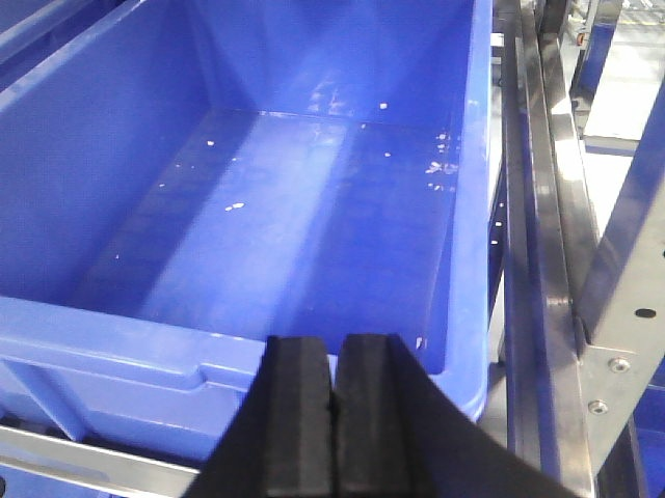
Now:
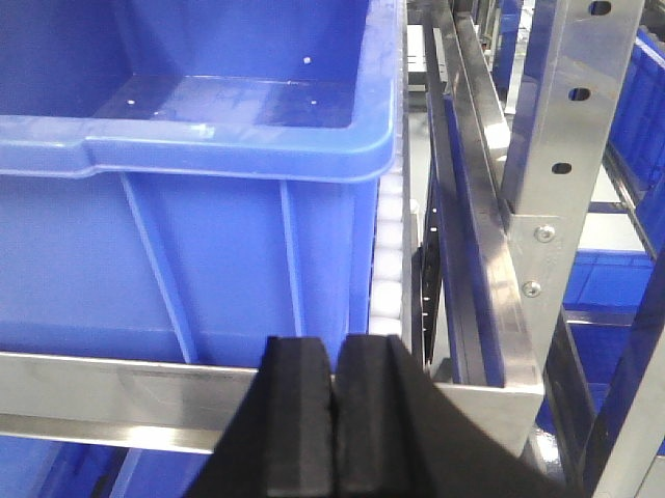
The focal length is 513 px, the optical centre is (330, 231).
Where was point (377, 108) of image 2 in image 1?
[471, 340]
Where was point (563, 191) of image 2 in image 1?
[644, 332]
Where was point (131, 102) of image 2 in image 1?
[210, 143]
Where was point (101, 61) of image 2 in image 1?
[184, 104]
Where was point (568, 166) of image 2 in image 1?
[653, 312]
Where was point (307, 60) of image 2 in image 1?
[383, 106]
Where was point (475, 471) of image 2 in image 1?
on the gripper
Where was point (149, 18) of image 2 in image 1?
[231, 58]
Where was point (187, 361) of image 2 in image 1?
hidden
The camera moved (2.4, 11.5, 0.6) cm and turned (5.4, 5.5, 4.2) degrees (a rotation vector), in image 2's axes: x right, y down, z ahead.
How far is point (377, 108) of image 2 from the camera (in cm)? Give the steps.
Match in image 1: (471, 340)
Lens distortion: small
Corrected for the turn = (471, 340) rotated by (-5.4, -5.5, -4.2) degrees = (431, 380)
Shift in y = 380 - 108 = 272 px
Pixels from centre = 380 - 231 = 149 px
Depth = (focal length × move down - pixels from centre × move ahead) / shift = (513 × 11.5 - 149 × 0.6) / 272 = (5899.5 - 89.4) / 272 = 5810.1 / 272 = 21.4 cm
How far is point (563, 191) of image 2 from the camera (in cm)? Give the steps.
Match in image 1: (644, 332)
Lens distortion: small
Corrected for the turn = (644, 332) rotated by (-5.4, -5.5, -4.2) degrees = (593, 356)
Shift in y = 356 - 191 = 165 px
Pixels from centre = 356 - 231 = 125 px
Depth = (focal length × move down - pixels from centre × move ahead) / shift = (513 × 11.5 - 125 × 0.6) / 165 = (5899.5 - 75) / 165 = 5824.5 / 165 = 35.3 cm
